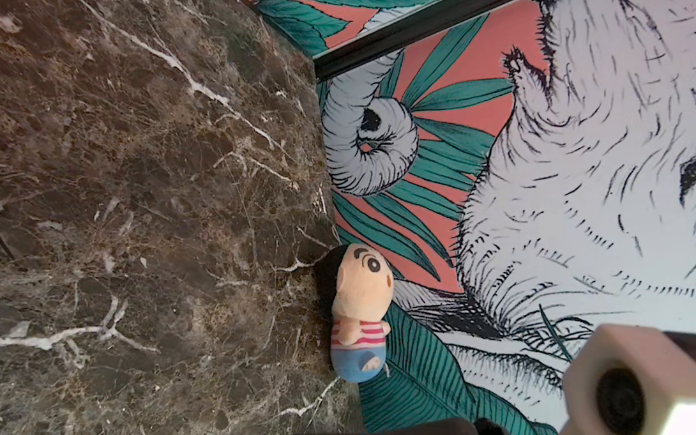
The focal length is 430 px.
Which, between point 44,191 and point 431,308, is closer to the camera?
point 44,191

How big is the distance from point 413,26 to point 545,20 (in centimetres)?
19.7

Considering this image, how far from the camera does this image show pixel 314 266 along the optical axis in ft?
1.96

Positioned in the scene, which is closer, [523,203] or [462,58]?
[523,203]

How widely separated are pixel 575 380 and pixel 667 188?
0.55 meters

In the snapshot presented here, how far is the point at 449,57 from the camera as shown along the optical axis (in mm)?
715

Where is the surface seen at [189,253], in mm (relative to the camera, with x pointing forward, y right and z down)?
(401, -149, 33)

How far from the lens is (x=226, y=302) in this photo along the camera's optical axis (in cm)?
42.9

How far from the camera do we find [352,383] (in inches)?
24.53

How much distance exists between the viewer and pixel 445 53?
0.72 meters

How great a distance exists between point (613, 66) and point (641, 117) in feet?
0.25

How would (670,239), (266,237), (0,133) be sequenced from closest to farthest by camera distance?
1. (0,133)
2. (266,237)
3. (670,239)

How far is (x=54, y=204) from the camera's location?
0.30 meters

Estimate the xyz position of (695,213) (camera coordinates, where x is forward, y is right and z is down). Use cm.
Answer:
(54.3, 43.5, -0.3)

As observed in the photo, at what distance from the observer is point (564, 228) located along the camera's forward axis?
0.61m

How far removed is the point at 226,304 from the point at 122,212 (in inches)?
5.18

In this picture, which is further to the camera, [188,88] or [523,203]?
[523,203]

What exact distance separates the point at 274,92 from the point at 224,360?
350 mm

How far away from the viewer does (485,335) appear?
63.7 centimetres

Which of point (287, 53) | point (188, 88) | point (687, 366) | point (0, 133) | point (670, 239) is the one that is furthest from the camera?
point (287, 53)

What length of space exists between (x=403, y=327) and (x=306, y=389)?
0.751 feet

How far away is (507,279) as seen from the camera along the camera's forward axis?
633 mm

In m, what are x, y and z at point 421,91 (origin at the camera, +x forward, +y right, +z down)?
(0.731, 0.120, -0.191)
